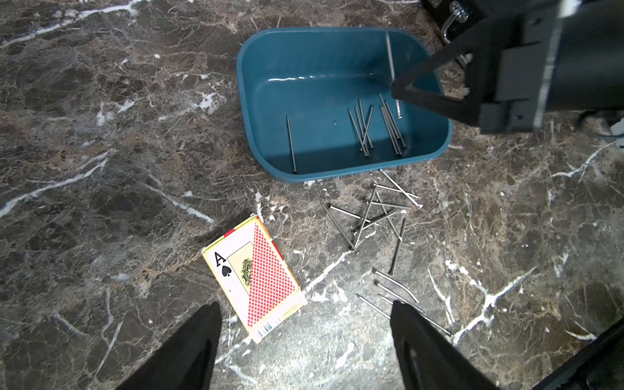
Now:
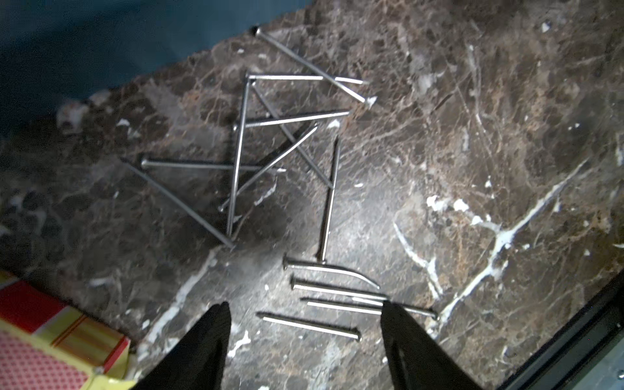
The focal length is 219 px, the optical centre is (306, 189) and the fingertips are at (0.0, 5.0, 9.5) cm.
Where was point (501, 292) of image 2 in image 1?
[491, 336]
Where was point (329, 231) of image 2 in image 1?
[396, 262]
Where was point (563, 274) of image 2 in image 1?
[533, 340]
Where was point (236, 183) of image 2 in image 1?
[362, 225]
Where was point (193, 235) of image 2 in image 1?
[337, 243]
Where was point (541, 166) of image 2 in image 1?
[508, 262]
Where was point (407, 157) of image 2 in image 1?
[436, 236]
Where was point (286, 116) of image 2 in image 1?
[384, 202]
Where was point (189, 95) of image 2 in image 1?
[349, 185]
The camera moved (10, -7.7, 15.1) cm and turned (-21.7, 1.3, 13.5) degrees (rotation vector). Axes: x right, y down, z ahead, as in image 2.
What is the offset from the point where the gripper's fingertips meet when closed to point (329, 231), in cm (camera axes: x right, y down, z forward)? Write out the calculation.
In image 1: (396, 262)
Lens distortion: small, but non-square pixels can throw off triangulation
Depth ~ 14.4 cm
Right of the camera ~ 1.5 cm
Down from the camera ~ 2.6 cm
Offset = (right, down, depth) - fingertips = (1.5, 2.6, 14.4) - (0.0, 5.0, 9.5) = (1.5, -2.4, 4.9) cm
Between the fingers? no
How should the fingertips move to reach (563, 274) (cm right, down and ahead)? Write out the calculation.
In image 1: (533, 340)
Lens distortion: small, but non-square pixels can throw off triangulation
Depth ~ 19.3 cm
Right of the camera ~ 22.8 cm
Down from the camera ~ 7.0 cm
Offset = (right, down, depth) - fingertips = (22.8, 7.0, 19.3) - (0.0, 5.0, 9.5) = (22.8, 2.0, 9.8) cm
Between the fingers? no
